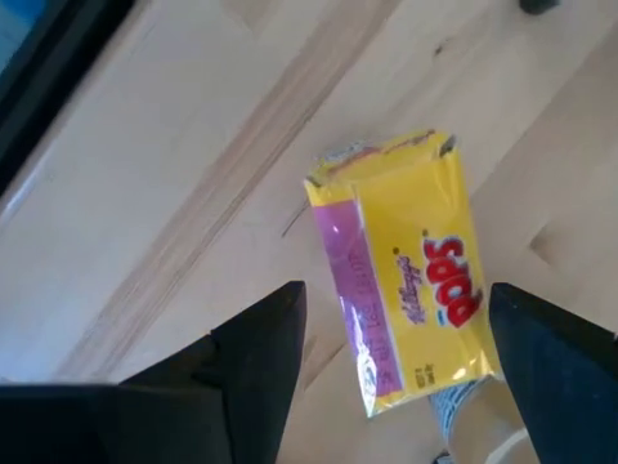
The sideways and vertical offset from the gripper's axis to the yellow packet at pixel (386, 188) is 5 mm left and 29 mm up.
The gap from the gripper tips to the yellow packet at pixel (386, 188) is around 30 mm.
